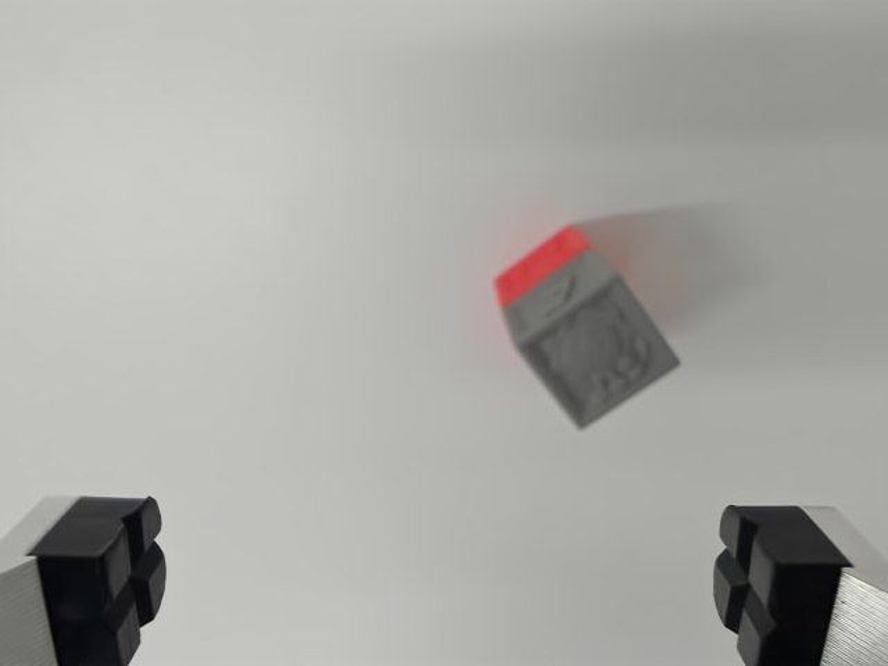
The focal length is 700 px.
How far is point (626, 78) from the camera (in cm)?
37.1
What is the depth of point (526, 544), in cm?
46.3
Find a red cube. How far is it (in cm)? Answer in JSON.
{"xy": [541, 268], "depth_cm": 36.6}
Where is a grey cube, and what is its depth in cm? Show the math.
Pixel: (594, 340)
Endpoints: (528, 363), (629, 290)
Apparent size = √((629 - 528)² + (363 - 290)²) = 125 px
Real size ≈ 5.4 cm
Depth = focal length × real size / apparent size = 700 × 5.4 / 125 = 30.2 cm
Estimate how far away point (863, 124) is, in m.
0.380
